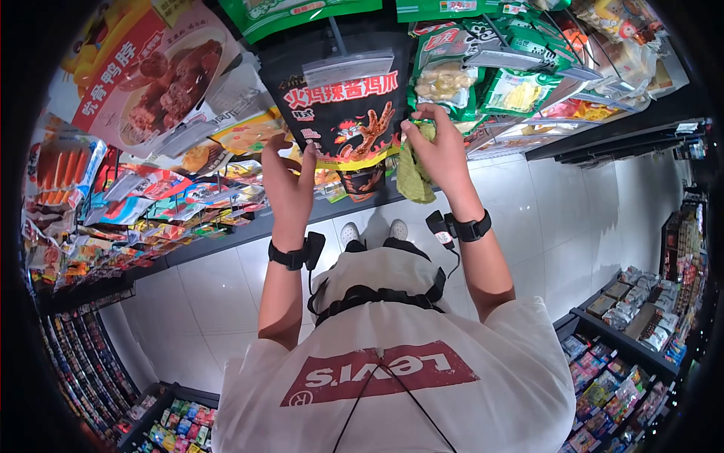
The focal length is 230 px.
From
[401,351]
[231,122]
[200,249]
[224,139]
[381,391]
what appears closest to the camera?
[381,391]

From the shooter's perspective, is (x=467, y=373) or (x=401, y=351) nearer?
(x=467, y=373)

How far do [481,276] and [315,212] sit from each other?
43.45 inches

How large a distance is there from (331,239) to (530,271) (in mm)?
1686

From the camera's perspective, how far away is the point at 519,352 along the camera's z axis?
0.226 meters

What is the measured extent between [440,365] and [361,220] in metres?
1.320

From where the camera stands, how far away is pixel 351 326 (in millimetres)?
328

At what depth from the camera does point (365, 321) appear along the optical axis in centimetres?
33.5

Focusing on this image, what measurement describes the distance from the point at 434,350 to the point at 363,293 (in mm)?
212

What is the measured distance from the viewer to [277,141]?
0.324m

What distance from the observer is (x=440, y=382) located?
195mm

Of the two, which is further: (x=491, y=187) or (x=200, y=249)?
(x=491, y=187)

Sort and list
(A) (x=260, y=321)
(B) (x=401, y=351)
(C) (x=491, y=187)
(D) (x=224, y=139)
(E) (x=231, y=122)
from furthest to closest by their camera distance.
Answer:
(C) (x=491, y=187) > (A) (x=260, y=321) > (D) (x=224, y=139) > (E) (x=231, y=122) > (B) (x=401, y=351)

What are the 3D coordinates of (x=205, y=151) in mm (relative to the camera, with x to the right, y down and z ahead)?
(-335, -158, 354)

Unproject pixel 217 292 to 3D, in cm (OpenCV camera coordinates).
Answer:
(-123.9, 49.5, 149.9)

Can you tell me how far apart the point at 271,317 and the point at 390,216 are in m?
1.226

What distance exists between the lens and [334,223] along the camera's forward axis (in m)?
1.540

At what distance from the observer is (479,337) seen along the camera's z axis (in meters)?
0.269

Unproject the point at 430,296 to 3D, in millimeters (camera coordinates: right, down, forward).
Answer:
(118, 136, 452)

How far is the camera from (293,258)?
1.180 ft

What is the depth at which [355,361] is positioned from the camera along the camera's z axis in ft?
0.805

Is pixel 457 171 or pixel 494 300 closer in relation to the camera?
pixel 457 171

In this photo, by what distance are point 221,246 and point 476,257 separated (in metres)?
1.633
